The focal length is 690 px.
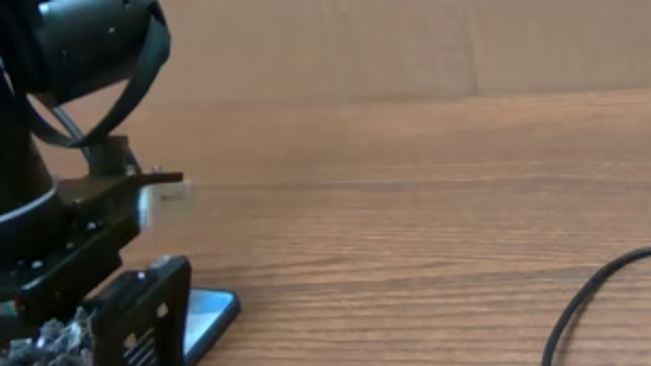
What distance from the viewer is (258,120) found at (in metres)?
0.710

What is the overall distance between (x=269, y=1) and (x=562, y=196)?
1.197 ft

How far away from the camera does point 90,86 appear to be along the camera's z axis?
33.4cm

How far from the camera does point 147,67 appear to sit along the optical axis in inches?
13.60

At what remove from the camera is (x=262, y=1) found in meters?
0.685

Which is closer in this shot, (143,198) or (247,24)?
(143,198)

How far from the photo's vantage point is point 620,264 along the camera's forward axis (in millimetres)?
379

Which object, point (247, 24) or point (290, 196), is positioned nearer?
point (290, 196)

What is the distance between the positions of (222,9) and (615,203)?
0.446 metres

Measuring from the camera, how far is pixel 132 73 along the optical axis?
346mm

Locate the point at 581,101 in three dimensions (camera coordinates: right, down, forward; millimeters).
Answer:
(222, -70, 570)

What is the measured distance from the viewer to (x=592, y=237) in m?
0.408

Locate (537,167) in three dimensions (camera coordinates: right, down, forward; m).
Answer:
(0.157, -0.011, 0.497)

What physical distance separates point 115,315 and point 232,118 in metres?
0.425

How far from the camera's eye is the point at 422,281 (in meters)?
0.417

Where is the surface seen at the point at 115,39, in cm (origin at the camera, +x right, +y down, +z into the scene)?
(-9.4, -6.6, 33.1)

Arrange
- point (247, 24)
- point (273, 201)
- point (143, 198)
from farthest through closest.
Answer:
point (247, 24)
point (273, 201)
point (143, 198)

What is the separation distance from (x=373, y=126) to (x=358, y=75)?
7.5cm

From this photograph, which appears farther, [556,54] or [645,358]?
[556,54]

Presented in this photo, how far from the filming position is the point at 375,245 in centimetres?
46.4

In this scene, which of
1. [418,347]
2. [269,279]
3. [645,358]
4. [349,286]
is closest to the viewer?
[645,358]

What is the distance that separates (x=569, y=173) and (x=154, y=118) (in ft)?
1.539

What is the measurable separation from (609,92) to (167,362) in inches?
16.57
